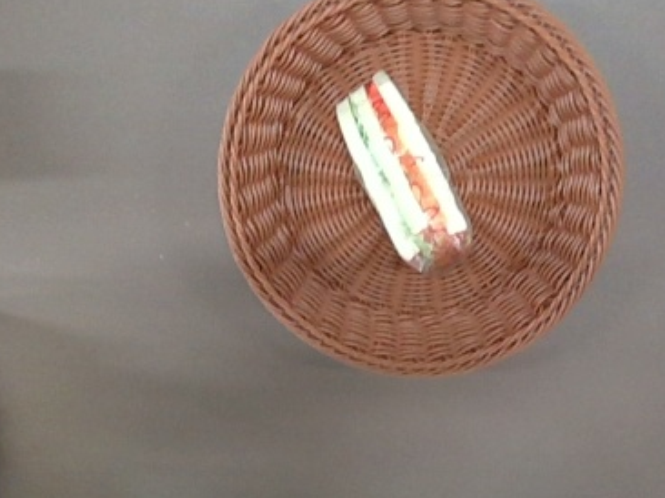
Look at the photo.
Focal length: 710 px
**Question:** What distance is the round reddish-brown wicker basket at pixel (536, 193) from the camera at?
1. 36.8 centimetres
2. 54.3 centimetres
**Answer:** 2

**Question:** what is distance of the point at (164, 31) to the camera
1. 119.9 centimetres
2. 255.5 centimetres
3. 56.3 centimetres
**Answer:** 3

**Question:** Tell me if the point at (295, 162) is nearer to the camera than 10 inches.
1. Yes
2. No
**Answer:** 2

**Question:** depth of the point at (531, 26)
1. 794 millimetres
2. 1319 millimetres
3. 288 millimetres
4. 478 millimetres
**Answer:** 4

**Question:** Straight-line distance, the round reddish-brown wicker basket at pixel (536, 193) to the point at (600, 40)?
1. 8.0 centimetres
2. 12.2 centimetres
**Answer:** 2

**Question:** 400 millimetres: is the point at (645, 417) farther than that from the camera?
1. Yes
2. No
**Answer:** 1

